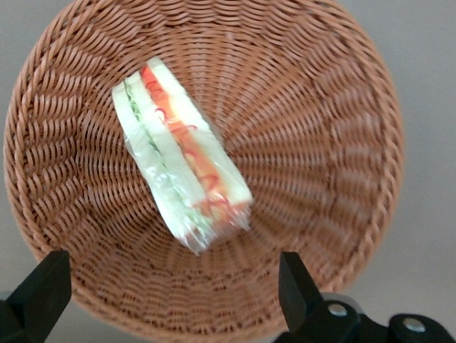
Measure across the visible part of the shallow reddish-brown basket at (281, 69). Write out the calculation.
Real size ~ 28.9 cm
Edges: (38, 258), (367, 37)
Size in pixels = sqrt((367 - 38)**2 + (258 - 37)**2) = 396 px
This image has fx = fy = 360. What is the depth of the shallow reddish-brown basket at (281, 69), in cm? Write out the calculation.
Distance from the camera = focal length * real size / size in pixels = 360 * 28.9 / 396 = 26.3 cm
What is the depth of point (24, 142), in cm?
25.8
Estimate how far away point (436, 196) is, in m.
0.318
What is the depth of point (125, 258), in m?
0.309
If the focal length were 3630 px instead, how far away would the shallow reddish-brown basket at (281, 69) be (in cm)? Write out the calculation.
Distance from the camera = focal length * real size / size in pixels = 3630 * 28.9 / 396 = 264.9 cm
